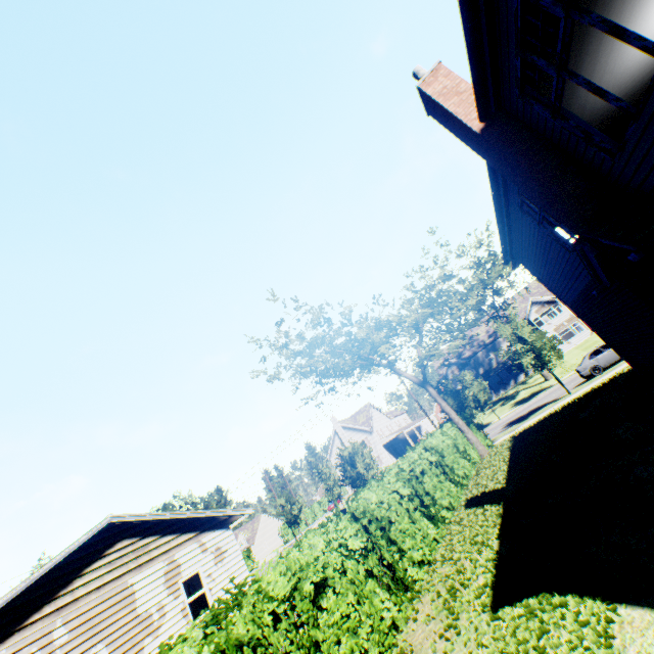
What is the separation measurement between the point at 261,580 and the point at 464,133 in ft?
32.6

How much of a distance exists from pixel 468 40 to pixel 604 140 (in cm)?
257

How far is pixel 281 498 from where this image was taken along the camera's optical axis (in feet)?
159

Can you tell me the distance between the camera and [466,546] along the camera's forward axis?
814 centimetres

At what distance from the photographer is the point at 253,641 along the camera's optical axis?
15.1ft

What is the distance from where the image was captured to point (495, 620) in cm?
509

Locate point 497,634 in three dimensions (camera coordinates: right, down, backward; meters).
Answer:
(2.45, 4.43, -4.71)

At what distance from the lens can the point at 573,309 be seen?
44.4 feet

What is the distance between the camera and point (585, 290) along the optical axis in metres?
10.6

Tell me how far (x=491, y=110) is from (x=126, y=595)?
58.3 ft

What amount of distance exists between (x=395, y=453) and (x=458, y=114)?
5814cm

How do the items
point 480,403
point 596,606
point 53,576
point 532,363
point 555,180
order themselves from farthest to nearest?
point 480,403 → point 532,363 → point 53,576 → point 555,180 → point 596,606

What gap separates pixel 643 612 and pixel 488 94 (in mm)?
7765

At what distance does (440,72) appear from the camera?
704cm

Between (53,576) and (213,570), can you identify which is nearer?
(53,576)

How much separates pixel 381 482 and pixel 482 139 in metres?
9.41

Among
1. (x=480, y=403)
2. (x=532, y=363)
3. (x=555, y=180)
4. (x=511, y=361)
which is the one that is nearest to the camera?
(x=555, y=180)

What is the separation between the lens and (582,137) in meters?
5.14

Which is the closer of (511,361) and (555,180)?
(555,180)

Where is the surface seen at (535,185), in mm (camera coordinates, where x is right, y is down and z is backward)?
(3939, -2668, -6164)

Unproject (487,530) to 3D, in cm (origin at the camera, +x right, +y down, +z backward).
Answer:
(408, 517, -829)

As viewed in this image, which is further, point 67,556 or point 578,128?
point 67,556

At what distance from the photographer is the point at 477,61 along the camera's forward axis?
516 cm
